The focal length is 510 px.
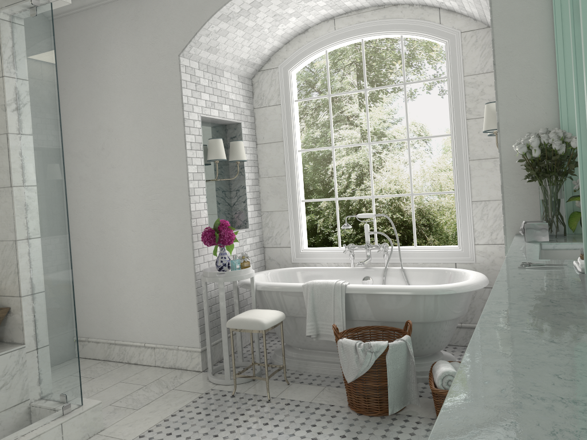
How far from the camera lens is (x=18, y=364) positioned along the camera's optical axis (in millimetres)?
2975

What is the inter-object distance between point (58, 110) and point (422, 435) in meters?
3.07

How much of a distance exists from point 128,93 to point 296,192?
74.4 inches

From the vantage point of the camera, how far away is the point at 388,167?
10.0 metres

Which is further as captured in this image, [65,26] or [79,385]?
[65,26]

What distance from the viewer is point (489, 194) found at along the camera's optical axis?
4.45 m

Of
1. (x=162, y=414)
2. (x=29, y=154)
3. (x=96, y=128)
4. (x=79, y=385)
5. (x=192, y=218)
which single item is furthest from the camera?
(x=96, y=128)

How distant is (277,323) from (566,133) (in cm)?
236

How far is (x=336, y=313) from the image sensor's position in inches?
153

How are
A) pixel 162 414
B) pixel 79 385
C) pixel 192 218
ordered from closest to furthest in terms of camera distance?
pixel 79 385, pixel 162 414, pixel 192 218

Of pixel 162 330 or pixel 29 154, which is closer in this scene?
pixel 29 154

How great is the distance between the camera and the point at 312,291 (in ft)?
13.0

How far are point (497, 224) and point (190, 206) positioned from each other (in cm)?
267

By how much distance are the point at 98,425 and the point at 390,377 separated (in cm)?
196

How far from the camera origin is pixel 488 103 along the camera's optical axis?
3.62 meters

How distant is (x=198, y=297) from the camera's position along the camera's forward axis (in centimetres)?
441

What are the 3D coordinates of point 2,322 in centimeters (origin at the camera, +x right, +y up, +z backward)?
(-167, -71, -290)

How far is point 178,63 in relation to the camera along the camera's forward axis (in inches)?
172

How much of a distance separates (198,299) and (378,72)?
7.01 meters

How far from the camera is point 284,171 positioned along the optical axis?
17.5 ft

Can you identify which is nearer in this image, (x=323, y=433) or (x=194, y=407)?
(x=323, y=433)

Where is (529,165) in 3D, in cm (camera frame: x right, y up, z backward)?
(138, 19, -296)

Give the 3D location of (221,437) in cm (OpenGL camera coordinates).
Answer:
(-45, -150, -320)
